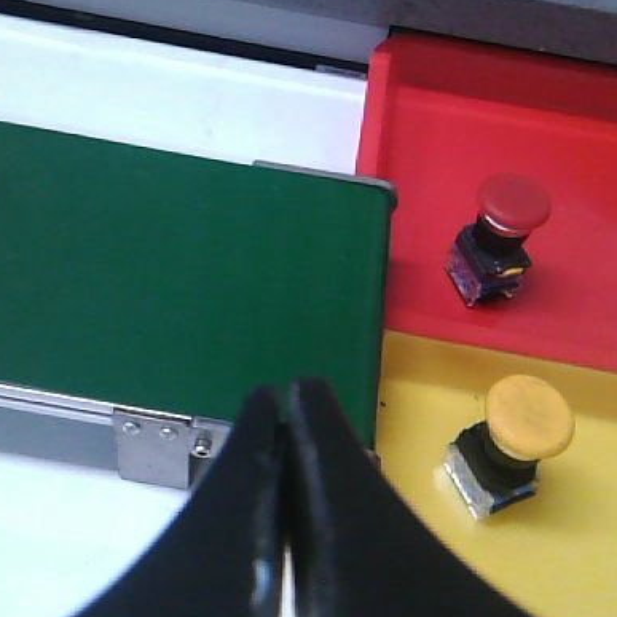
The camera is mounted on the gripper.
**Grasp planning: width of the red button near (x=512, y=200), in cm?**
The real-world width of the red button near (x=512, y=200) is close to 3.6 cm.

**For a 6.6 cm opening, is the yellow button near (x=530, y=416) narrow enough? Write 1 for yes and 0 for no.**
1

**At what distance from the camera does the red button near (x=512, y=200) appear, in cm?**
The estimated depth of the red button near (x=512, y=200) from the camera is 41.1 cm.

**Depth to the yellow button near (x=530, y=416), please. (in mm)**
Measured from the camera, the yellow button near (x=530, y=416) is 335 mm away.

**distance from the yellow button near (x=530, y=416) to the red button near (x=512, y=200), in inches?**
Taking depth into account, the yellow button near (x=530, y=416) and the red button near (x=512, y=200) are 4.8 in apart.

